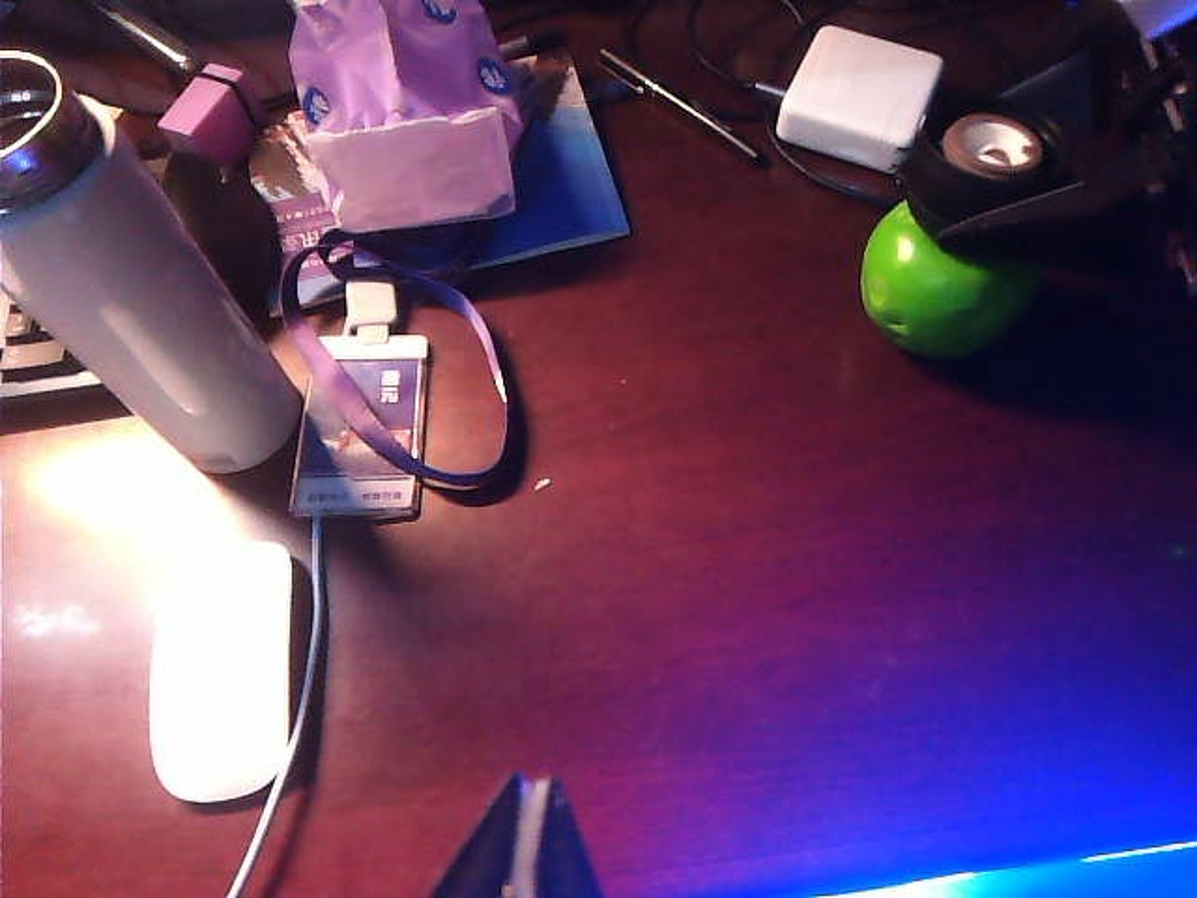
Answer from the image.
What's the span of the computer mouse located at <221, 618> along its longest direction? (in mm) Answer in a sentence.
I'd say 113 millimetres.
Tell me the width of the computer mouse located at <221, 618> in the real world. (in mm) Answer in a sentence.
That'd be about 60 millimetres.
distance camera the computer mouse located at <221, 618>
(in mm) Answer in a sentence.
Its depth is about 380 millimetres.
